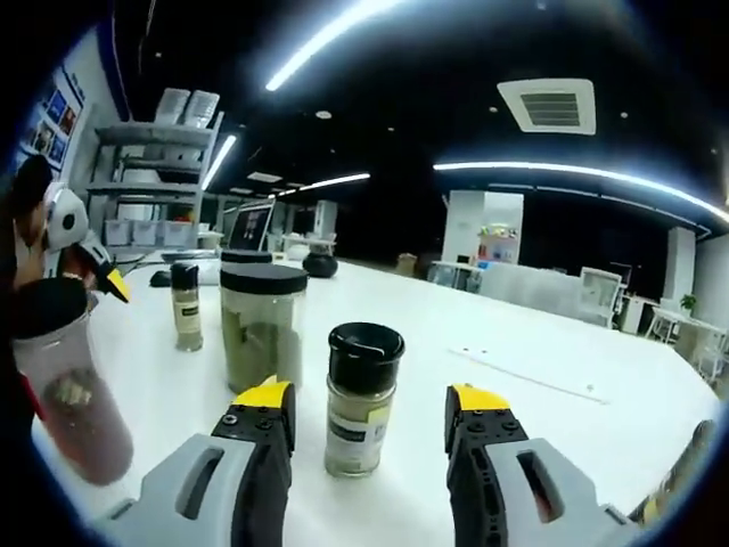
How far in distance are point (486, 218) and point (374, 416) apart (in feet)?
13.536

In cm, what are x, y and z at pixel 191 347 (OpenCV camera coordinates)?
(-22.4, 9.1, 23.5)

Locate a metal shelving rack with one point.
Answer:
[154,172]

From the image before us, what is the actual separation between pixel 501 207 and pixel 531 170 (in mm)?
989

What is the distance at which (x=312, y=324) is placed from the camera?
0.414 metres

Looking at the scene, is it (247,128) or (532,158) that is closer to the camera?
(532,158)

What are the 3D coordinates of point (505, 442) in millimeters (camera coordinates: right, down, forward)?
(44, 54, 54)

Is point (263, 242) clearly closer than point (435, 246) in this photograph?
Yes

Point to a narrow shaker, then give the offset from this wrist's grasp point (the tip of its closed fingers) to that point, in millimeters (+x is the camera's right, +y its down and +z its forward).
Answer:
[186, 305], offset (-229, -19, 98)

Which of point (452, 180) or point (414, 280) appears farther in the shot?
point (452, 180)

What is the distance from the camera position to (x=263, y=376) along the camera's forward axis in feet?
0.613

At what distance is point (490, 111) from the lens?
1933 millimetres

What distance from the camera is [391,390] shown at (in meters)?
0.118

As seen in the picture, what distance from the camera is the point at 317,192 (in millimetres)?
5523

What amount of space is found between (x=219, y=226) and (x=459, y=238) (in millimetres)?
5729

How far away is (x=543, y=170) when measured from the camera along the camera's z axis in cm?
305.0

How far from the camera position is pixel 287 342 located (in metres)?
0.198

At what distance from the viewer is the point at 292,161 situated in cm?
449.3

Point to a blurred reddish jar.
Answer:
[63, 382]

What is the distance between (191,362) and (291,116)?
11.831 ft
